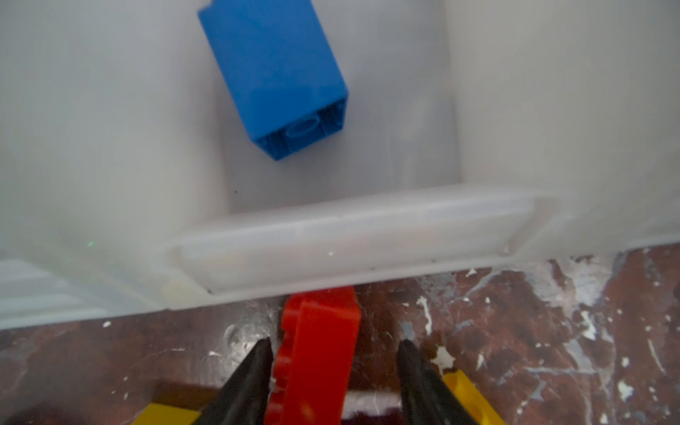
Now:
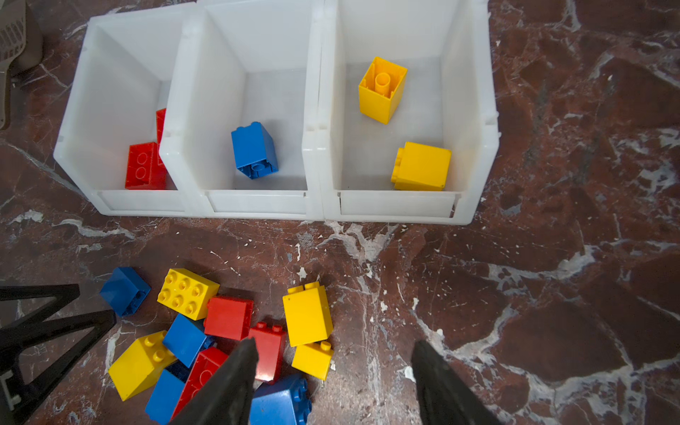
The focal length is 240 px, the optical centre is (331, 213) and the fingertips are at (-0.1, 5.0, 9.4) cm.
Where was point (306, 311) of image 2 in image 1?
out of view
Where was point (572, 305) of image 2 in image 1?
out of view
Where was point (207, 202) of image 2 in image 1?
[178, 275]
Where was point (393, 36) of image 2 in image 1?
out of view
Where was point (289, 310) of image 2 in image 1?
out of view
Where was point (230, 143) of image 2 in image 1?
[209, 57]
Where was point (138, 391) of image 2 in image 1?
out of view
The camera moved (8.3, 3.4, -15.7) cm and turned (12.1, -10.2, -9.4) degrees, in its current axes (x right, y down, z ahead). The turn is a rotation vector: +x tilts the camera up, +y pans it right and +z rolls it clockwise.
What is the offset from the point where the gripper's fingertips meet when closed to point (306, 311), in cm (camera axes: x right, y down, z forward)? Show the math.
Match in image 1: out of view, so can't triangulate
Depth ≈ 20.0 cm
Right of the camera ≈ -2.1 cm
Down from the camera ≈ 7.6 cm
Offset = (right, down, depth) − fingertips = (-2.1, 7.6, 20.0) − (-0.1, 5.0, 9.4) = (-2.0, 2.6, 10.6) cm
Between the fingers? no
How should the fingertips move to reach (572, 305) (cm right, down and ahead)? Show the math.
Match in image 1: out of view, so can't triangulate
Depth ≈ 19.6 cm
Right of the camera ≈ 19.7 cm
Down from the camera ≈ 7.0 cm
Offset = (right, down, depth) − fingertips = (19.7, 7.0, 19.6) − (-0.1, 5.0, 9.4) = (19.8, 2.0, 10.2) cm
Between the fingers? no
